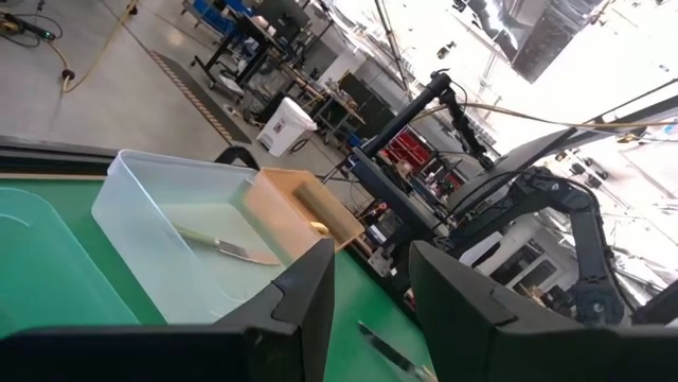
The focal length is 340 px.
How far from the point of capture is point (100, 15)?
3.43 metres

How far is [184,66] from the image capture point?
4158 mm

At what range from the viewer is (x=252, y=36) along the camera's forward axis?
4641 millimetres

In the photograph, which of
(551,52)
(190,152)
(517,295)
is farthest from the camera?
(551,52)

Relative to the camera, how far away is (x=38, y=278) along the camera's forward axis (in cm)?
22.1

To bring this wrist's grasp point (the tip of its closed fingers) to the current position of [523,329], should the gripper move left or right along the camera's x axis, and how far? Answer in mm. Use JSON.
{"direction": "right", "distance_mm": 20}

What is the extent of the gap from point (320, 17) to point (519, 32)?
9.546 feet

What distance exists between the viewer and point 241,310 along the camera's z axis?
63 mm

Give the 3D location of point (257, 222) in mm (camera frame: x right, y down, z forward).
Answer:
(-136, 45, 554)

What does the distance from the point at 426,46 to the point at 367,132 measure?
1441 mm

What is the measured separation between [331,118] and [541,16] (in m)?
2.91

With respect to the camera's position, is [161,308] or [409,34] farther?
[409,34]

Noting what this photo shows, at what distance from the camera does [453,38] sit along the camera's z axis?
4.66m

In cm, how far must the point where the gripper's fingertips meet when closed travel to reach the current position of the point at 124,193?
27.8

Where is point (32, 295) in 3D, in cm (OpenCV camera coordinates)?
(-20.2, 6.6, 22.2)

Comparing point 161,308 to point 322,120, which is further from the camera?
point 322,120

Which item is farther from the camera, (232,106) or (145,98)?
(232,106)

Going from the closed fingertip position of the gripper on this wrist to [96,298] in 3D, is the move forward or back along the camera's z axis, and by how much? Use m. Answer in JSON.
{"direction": "forward", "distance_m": 0.098}

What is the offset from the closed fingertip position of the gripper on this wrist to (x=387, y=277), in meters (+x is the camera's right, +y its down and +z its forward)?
(0.096, 0.176, 0.698)

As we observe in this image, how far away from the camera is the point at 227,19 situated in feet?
15.98

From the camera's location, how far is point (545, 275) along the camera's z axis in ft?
13.04

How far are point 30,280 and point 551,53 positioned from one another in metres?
4.21

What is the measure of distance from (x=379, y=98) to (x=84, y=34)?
350.5 centimetres

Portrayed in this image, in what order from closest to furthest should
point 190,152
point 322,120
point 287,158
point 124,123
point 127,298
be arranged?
point 127,298 < point 124,123 < point 190,152 < point 287,158 < point 322,120

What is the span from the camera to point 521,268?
4030 millimetres

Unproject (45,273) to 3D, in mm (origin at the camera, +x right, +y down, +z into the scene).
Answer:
(-192, 51, 219)

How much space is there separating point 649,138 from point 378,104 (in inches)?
123.94
